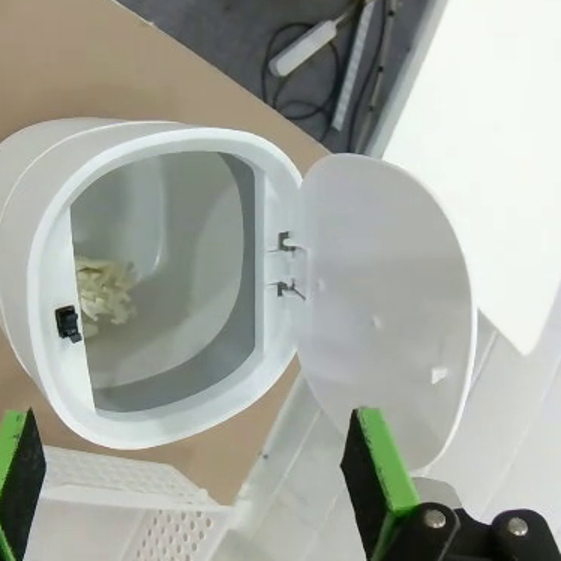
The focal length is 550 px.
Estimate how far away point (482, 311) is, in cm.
64.2
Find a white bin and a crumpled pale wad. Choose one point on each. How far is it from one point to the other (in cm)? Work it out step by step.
White bin: at (27, 267), depth ≈ 17.7 cm
Crumpled pale wad: at (108, 293), depth ≈ 34.2 cm
Gap across the image ≈ 1.6 cm
Depth gap = 34.2 − 17.7 = 16.5 cm
Total distance = √(gap across the image² + depth gap²) = √(1.6² + 16.5²) = 16.6 cm
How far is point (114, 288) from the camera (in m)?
0.344
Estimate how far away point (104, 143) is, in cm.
18.5
